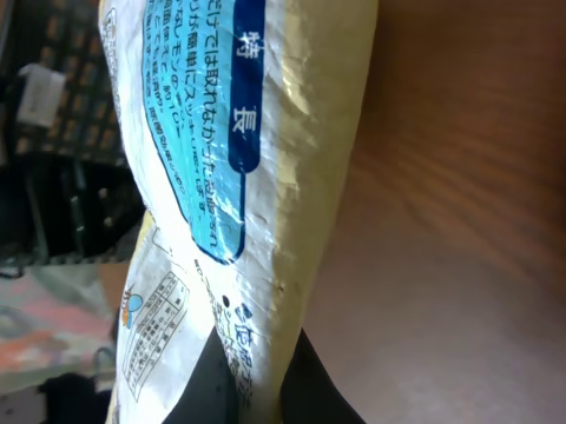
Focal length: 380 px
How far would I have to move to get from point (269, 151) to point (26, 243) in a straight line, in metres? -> 0.258 metres.
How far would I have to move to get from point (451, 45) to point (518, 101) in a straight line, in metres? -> 0.075 metres.
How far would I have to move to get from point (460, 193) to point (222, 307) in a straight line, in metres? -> 0.261 metres.
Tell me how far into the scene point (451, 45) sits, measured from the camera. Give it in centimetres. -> 31.4 centimetres.
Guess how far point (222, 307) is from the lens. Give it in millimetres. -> 72 millimetres.
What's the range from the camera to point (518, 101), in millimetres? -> 273 millimetres.
